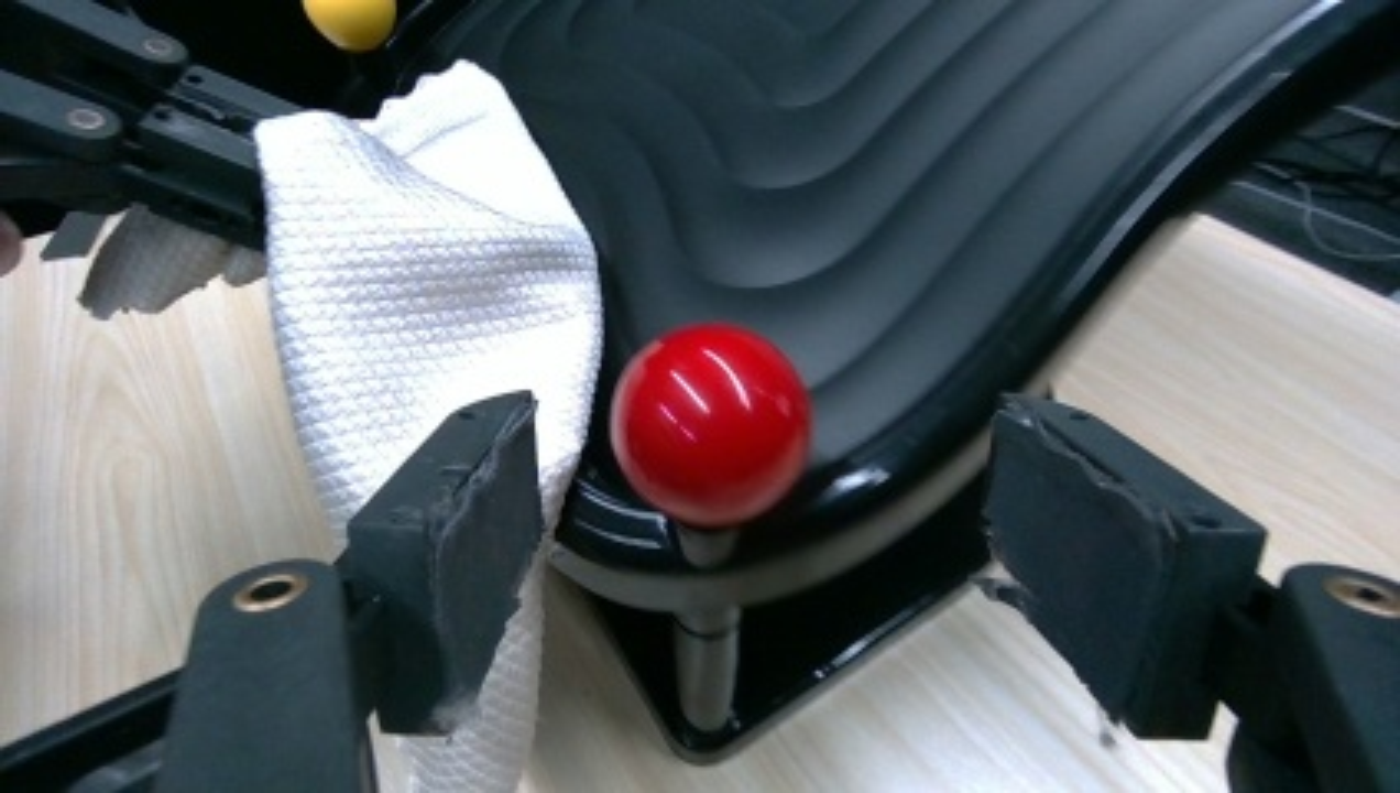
From where the picture was taken, the red ball is about 10.5cm away.
For the red ball, the width is 3.1cm.
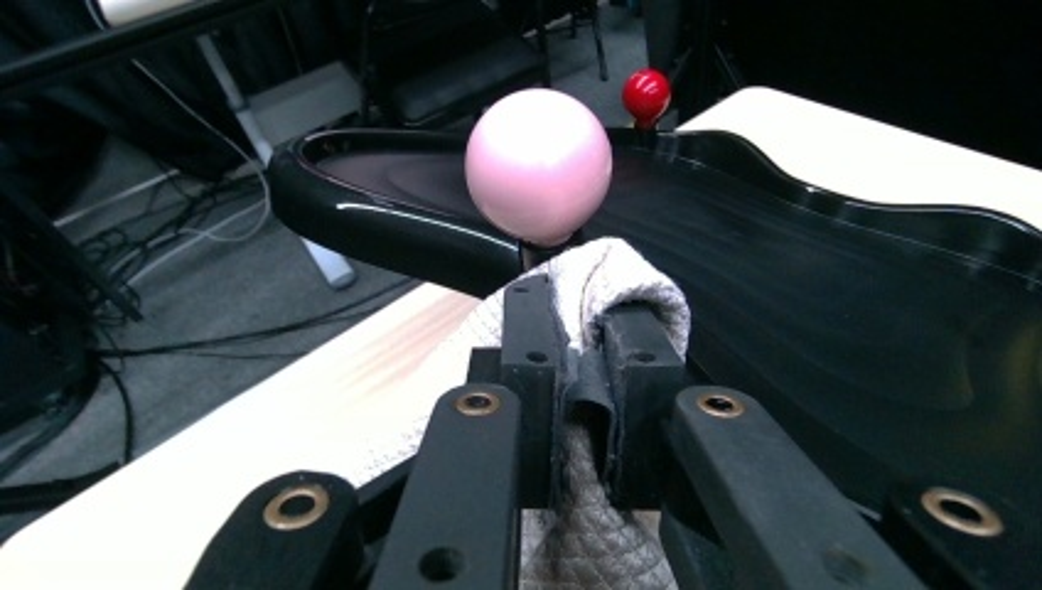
From where the picture was taken, the grey-white cloth is about 10.1cm away.
For the pink ball seen at (536, 165), the width is 2.9cm.
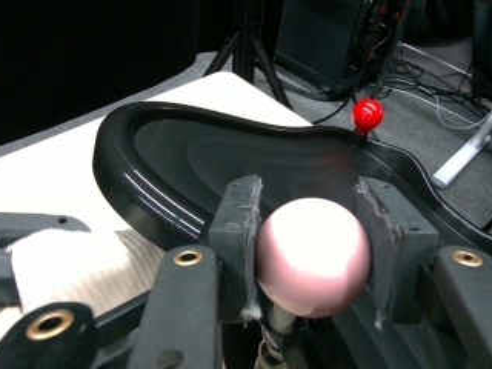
From where the picture was taken, the red knob seen at (368, 114) is about 32.4cm away.
For the red knob seen at (368, 114), the width is 2.9cm.
